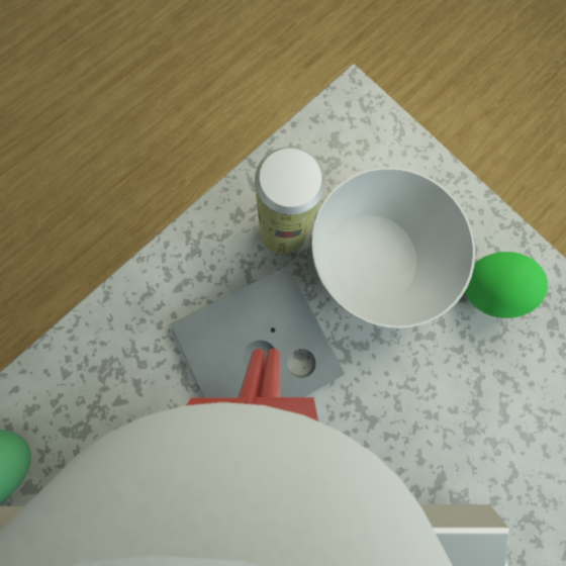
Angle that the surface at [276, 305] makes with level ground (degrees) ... 0 degrees
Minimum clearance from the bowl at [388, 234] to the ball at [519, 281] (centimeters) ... 2.4 centimeters
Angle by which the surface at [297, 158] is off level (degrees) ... 0 degrees
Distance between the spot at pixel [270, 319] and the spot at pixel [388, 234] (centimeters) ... 16.8 centimeters
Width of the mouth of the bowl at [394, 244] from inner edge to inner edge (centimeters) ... 15.3 centimeters
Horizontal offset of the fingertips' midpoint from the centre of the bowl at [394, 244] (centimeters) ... 15.5 centimeters
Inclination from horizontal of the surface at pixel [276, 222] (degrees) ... 90 degrees
